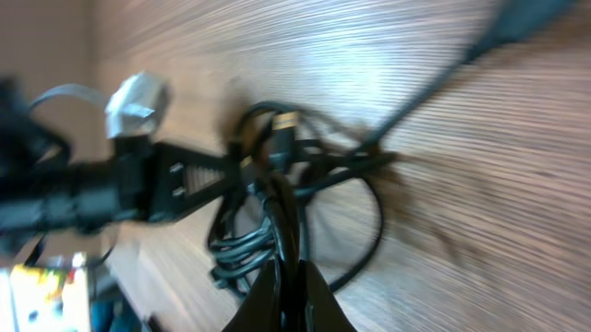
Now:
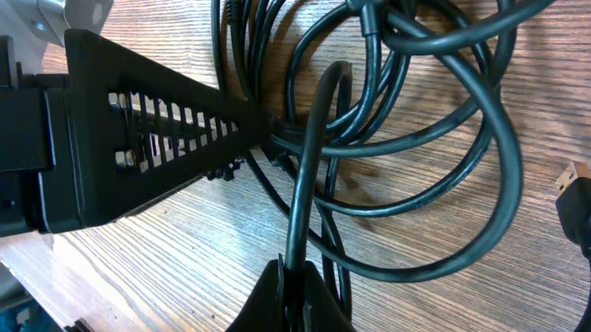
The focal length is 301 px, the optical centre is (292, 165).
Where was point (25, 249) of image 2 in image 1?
[121, 254]
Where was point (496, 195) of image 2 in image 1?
[413, 253]
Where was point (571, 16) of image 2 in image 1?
[445, 134]
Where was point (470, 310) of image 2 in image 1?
out of view
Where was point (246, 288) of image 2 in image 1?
hidden
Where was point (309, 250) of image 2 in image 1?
hidden
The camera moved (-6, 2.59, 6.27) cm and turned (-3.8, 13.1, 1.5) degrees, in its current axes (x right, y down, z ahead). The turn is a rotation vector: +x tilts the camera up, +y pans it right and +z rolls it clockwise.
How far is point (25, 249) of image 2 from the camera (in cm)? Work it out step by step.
Match in image 1: (121, 254)
Lens distortion: small
Corrected for the turn = (121, 254) rotated by (3.8, -13.1, -1.5) degrees = (22, 253)
Shift in y = 253 - 249 = 4 px, too small to triangulate
Estimated depth ≈ 51.8 cm
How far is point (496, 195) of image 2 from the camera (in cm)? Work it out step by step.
Match in image 1: (413, 253)
Lens distortion: small
Corrected for the turn = (413, 253) rotated by (3.8, -13.1, -1.5) degrees = (339, 225)
Shift in x = 339 - 496 = -157 px
Pixels from centre = 339 - 292 = 47 px
Depth = (focal length * move right - pixels from centre * move ahead) / shift = (301 * (-6) - 47 * 6.27) / (-157) = (-1806 - 294.69) / (-157) = -2100.69 / (-157) = 13.4 cm
